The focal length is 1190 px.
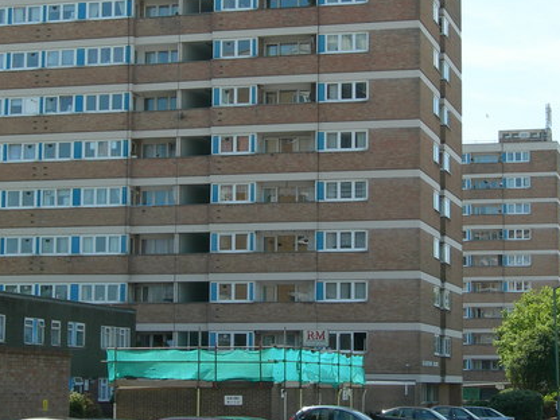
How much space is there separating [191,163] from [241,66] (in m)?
6.35

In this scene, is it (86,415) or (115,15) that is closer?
(86,415)

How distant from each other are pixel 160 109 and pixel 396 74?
1448cm

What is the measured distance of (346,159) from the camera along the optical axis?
220 feet

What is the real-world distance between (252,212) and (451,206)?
45.2 ft

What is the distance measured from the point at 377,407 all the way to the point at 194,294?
42.7 feet

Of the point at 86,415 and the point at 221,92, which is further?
the point at 221,92

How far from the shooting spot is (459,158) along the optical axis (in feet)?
254

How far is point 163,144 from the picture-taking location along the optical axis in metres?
71.7

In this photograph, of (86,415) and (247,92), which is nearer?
(86,415)

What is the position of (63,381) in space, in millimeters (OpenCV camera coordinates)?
(-5993, 4761, 33045)

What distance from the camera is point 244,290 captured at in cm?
6787

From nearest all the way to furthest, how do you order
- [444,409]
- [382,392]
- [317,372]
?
[317,372], [444,409], [382,392]

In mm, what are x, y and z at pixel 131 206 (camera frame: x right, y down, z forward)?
(-8759, -198, 70164)

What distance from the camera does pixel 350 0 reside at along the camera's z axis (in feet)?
222

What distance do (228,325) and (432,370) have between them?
1182 cm

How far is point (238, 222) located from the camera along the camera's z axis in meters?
68.4

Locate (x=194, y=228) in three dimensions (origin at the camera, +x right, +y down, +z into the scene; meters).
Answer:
(-4.96, 1.05, 69.21)

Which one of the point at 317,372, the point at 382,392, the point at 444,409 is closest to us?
the point at 317,372

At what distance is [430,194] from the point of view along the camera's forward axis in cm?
6865

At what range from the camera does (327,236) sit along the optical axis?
67097 mm

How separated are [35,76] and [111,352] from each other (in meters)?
33.7

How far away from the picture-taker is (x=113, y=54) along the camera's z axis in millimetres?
71382
